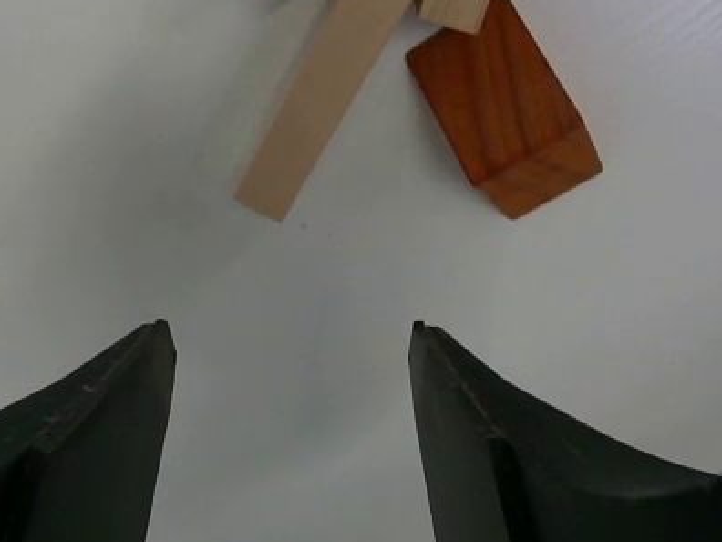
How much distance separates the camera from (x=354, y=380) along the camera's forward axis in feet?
0.796

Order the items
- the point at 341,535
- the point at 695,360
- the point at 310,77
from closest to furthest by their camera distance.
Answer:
1. the point at 310,77
2. the point at 695,360
3. the point at 341,535

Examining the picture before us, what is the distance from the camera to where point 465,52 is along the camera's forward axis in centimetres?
17.7

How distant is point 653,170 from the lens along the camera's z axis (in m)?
0.201

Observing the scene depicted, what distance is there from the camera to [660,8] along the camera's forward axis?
17.9 centimetres

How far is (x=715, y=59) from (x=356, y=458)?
17.1 centimetres

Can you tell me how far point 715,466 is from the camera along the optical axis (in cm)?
25.7

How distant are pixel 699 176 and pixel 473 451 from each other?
0.473ft

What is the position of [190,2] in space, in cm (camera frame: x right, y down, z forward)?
(-4.4, -6.9, 18.0)

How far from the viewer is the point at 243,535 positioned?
28.6 centimetres

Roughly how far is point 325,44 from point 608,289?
11.7cm

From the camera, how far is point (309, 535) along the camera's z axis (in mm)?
284

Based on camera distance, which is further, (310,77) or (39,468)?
(310,77)

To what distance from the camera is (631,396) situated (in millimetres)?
242

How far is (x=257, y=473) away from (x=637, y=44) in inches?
7.53

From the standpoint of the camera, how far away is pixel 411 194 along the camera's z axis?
0.678ft

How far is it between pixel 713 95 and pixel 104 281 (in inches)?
7.27

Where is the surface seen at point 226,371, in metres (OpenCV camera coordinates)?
(-0.046, 0.034, 0.242)

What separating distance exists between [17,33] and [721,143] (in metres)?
0.192

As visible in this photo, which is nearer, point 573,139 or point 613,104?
point 573,139

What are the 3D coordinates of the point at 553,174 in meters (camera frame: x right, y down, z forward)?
(0.049, -0.025, 0.186)

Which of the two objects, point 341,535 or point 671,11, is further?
point 341,535

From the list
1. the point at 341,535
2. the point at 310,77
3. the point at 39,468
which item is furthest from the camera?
the point at 341,535
